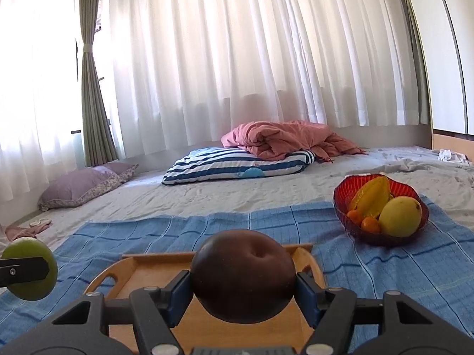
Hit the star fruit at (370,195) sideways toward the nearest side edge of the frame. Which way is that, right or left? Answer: right
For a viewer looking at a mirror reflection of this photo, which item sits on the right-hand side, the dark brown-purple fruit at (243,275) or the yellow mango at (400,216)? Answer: the dark brown-purple fruit
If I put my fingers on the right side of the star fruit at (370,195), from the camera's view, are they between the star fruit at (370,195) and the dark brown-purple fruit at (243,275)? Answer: no
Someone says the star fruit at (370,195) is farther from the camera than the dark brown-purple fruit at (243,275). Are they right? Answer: yes
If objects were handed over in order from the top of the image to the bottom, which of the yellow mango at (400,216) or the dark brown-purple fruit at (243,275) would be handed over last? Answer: the dark brown-purple fruit
